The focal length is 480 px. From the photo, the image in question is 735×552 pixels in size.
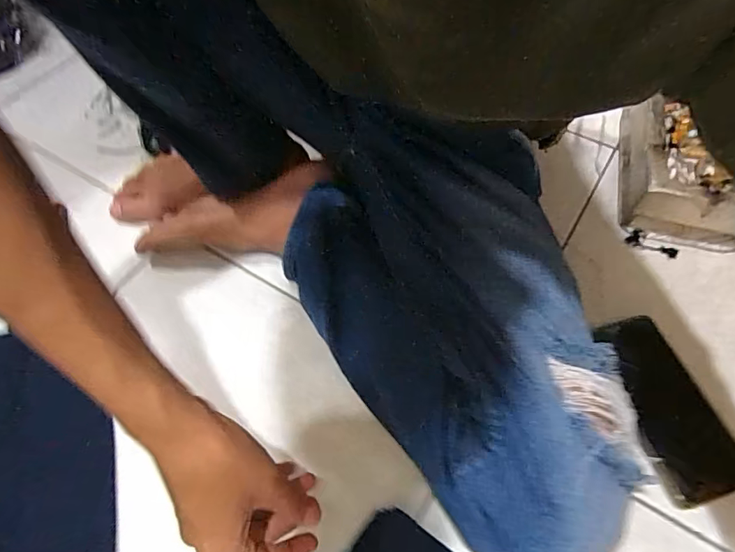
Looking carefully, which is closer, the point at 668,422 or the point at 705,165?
the point at 668,422

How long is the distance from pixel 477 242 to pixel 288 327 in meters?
0.215

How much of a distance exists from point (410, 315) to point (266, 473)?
0.557 ft

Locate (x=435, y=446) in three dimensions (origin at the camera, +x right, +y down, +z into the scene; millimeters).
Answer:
(50, 125, 350)

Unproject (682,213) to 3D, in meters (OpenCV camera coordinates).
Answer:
(0.322, -0.064, 0.486)

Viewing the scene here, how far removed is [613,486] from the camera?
1.038ft

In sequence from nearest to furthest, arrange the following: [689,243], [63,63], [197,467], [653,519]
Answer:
[197,467] → [653,519] → [689,243] → [63,63]

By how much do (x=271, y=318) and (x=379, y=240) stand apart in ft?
0.500

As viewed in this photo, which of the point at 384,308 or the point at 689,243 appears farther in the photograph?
the point at 689,243

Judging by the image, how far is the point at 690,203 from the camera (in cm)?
47.1

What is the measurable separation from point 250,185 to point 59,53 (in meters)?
0.402

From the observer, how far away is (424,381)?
377 millimetres

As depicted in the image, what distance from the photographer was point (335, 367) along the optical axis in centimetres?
46.4

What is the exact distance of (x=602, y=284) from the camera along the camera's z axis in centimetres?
49.7

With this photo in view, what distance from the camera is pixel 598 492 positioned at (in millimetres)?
310

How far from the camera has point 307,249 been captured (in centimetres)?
47.8

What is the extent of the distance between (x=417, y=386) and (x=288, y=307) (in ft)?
0.607

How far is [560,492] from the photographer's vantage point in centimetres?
30.6

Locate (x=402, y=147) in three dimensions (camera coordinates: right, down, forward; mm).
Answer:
(31, -114, 422)

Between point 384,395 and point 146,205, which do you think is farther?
point 146,205

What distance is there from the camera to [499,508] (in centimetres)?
31.0

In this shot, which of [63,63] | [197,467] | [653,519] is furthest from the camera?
[63,63]

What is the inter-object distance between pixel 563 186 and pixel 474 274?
28.7 cm
